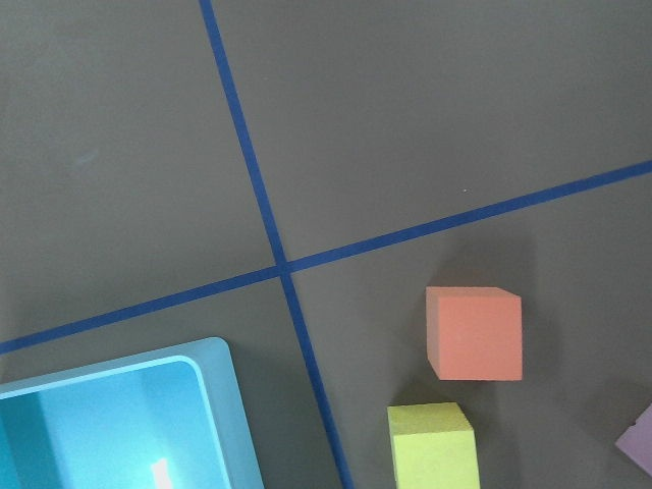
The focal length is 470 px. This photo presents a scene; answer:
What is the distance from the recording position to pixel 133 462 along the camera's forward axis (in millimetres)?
483

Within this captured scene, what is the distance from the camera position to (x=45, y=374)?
1.600ft

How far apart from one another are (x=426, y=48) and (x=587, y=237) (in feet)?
0.784

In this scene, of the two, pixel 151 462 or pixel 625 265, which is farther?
pixel 151 462

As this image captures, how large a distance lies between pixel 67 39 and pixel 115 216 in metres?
0.184

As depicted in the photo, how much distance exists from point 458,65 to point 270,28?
186 millimetres

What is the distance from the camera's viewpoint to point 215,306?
0.475m

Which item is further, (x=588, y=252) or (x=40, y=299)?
(x=40, y=299)

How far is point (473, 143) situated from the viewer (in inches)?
17.92

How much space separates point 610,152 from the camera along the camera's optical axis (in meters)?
0.449

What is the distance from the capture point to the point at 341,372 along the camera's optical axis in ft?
1.549

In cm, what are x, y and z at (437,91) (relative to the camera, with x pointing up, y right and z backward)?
(14.9, 10.7, -45.5)

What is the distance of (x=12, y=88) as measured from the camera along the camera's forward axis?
47.8 cm

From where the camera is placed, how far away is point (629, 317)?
456 millimetres

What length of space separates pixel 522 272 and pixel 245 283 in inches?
10.69

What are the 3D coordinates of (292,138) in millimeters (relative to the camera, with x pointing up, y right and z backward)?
(106, -32, -464)

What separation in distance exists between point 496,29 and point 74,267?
1.569 ft

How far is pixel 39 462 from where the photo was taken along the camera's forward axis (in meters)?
0.488

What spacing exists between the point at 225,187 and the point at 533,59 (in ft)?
1.053

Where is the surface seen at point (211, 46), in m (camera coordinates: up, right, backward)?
(0.197, -0.113, -0.465)
